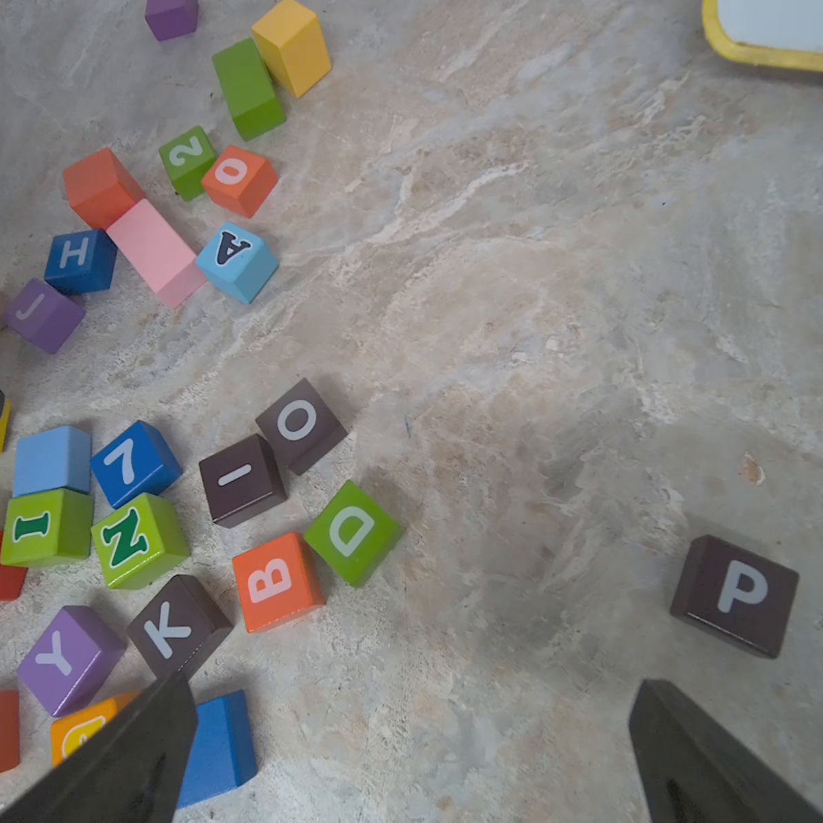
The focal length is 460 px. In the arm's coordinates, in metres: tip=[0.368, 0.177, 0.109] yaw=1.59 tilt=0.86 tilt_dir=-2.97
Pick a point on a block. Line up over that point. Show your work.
Block: pixel (236, 260)
Where the gripper would land: (455, 670)
Error right in the image ≈ -0.107 m
Error up in the image ≈ 0.181 m
Image right, in the arm's axes = (cos(yaw), sin(yaw)) = (cos(1.59), sin(1.59)) = (-0.019, 1.000)
Image up, in the arm's axes = (-sin(yaw), cos(yaw)) = (-1.000, -0.019)
Move = error right × image right + error up × image up = -0.107 × (-0.019, 1.000) + 0.181 × (-1.000, -0.019) = (-0.179, -0.110) m
Target = tip + move = (0.368, 0.177) + (-0.179, -0.110) = (0.189, 0.067) m
Distance to move = √((-0.179)² + (-0.110)²) = 0.210 m
Lined up already (within 0.02 m)? 0.210 ≥ 0.02, so no
